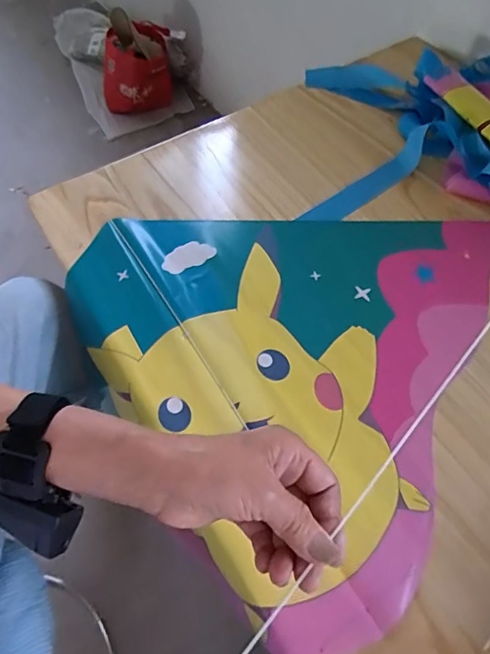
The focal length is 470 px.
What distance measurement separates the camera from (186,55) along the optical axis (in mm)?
1431

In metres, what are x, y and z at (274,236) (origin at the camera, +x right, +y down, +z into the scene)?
(0.038, -0.119, 0.613)

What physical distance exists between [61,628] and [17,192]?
107.9 cm

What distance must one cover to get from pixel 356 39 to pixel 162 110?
679 mm

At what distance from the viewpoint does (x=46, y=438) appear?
0.29m

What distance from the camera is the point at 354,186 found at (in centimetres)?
66.4

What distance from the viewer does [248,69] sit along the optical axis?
5.007ft

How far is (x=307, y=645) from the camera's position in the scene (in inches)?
16.35

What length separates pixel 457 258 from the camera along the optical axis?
0.61 meters

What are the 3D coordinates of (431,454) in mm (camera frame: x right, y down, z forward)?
(180, 121, 488)

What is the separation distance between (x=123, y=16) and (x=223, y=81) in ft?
1.28

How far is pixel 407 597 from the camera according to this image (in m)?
0.43

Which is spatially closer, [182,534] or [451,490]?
[451,490]

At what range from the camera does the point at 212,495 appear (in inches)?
11.27

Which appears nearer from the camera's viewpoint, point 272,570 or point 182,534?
point 272,570

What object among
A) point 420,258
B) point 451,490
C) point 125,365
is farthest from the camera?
point 420,258

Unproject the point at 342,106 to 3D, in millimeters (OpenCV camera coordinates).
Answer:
(152, -344, 720)

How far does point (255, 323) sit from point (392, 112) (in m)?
0.44

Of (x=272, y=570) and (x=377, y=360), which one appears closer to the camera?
(x=272, y=570)

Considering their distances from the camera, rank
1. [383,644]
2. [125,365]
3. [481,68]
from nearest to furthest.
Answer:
[383,644] < [125,365] < [481,68]

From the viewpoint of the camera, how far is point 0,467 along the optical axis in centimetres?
29.4

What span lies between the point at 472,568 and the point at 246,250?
15.59 inches

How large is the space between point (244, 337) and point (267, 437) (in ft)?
0.76
